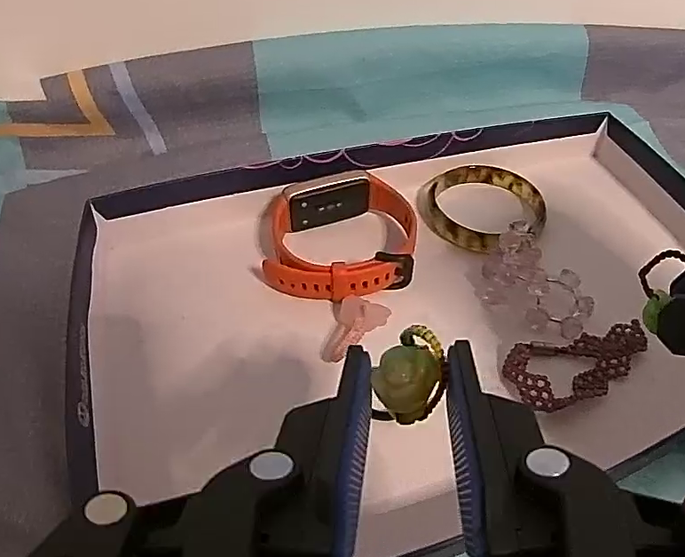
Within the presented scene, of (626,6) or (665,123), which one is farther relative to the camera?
(626,6)

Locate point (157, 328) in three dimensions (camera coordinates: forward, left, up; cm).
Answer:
(22.3, 7.9, -2.2)

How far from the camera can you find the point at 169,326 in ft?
0.732

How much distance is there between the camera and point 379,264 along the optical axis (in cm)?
22.4

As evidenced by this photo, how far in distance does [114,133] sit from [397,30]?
0.202 m

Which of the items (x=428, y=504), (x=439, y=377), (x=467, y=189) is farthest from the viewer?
(x=467, y=189)

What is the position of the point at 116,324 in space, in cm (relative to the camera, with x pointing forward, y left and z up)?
(22.3, 9.8, -2.2)

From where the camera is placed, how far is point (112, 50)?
1.009 feet

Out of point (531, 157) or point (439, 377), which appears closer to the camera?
point (439, 377)

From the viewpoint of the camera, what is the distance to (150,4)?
29.4 cm

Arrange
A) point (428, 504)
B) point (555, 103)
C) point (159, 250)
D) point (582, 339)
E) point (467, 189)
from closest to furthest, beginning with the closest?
point (428, 504), point (582, 339), point (159, 250), point (467, 189), point (555, 103)

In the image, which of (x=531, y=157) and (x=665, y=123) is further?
(x=665, y=123)

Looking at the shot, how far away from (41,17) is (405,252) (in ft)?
0.886

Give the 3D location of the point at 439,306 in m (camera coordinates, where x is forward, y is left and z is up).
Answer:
(0.231, -0.041, -0.012)

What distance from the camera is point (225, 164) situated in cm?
31.8

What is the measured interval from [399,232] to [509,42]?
19.5cm

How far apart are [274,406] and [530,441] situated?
127mm

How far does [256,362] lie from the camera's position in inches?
8.36

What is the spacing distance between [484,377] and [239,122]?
0.759ft

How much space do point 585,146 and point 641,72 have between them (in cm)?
16.5

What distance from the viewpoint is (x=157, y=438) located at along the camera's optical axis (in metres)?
0.188

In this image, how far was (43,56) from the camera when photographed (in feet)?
0.969

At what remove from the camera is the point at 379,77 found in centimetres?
34.5
